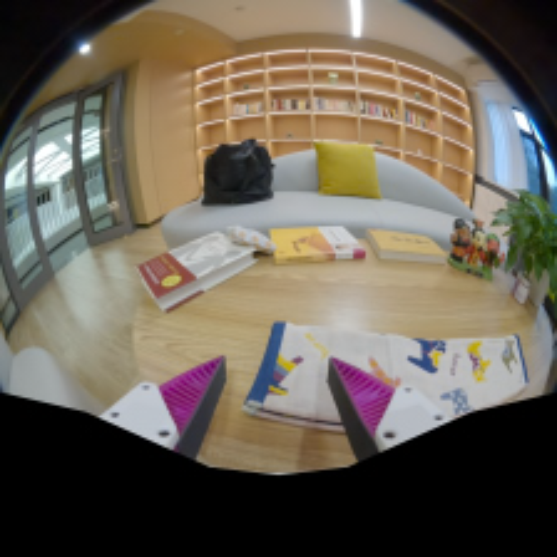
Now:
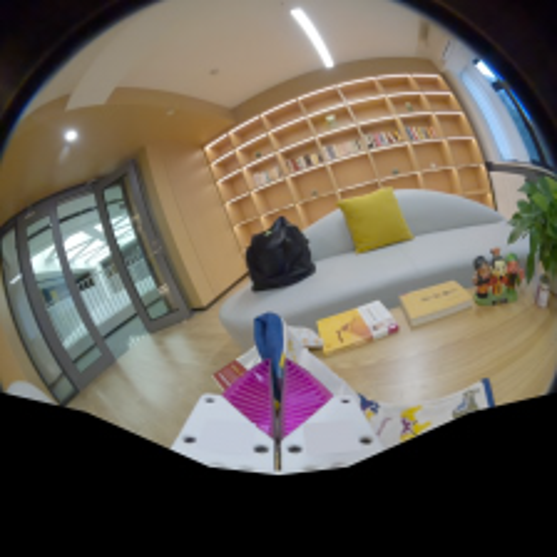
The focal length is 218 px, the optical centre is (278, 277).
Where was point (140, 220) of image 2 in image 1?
[109, 132]
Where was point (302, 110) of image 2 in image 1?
[307, 60]
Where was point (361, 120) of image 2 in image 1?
[363, 88]
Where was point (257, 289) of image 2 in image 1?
[207, 203]
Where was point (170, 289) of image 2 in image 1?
[119, 204]
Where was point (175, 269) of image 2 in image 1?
[128, 181]
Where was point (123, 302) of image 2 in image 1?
[72, 216]
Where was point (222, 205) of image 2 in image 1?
[193, 126]
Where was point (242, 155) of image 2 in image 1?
[230, 84]
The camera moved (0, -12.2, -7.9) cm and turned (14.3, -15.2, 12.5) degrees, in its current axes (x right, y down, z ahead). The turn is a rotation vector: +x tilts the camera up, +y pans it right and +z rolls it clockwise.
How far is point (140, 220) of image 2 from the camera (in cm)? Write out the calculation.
Match in image 1: (109, 132)
Lens distortion: too large to triangulate
Estimated depth ≈ 208.1 cm
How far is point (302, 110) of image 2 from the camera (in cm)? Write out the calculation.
Match in image 1: (307, 60)
Lens distortion: too large to triangulate
Estimated depth ≈ 216.7 cm
